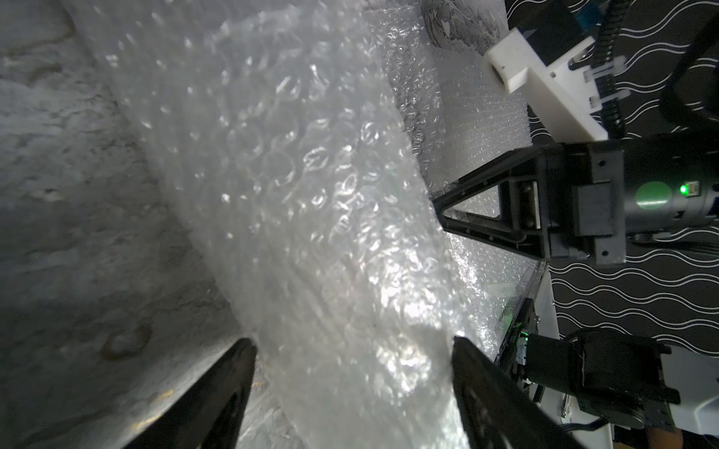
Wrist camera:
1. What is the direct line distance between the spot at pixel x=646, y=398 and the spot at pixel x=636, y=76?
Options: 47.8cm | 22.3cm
47.8cm
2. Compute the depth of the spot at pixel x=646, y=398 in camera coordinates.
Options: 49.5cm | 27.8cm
27.8cm
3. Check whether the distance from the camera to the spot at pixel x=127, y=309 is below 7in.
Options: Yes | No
Yes
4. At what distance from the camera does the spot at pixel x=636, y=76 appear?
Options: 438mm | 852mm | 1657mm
438mm
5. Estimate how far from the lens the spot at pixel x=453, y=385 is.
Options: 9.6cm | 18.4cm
9.6cm
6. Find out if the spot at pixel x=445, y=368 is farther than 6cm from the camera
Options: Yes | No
Yes
